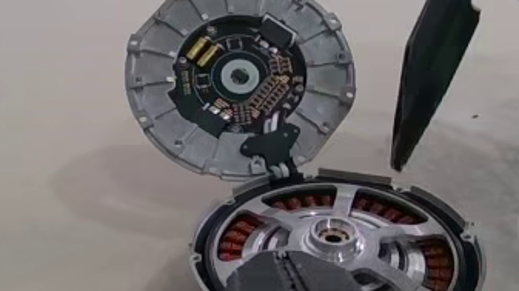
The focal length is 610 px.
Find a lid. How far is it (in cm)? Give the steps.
Pixel: (241, 71)
Edges: (155, 14), (324, 140)
Size in the image = √((324 − 155)² + (140 − 14)²) = 211 px
True size ≈ 7.7 cm
Depth = focal length × true size / size in the image = 610 × 7.7 / 211 = 22.3 cm
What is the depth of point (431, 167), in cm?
27.7
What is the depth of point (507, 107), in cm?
32.5
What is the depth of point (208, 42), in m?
0.221
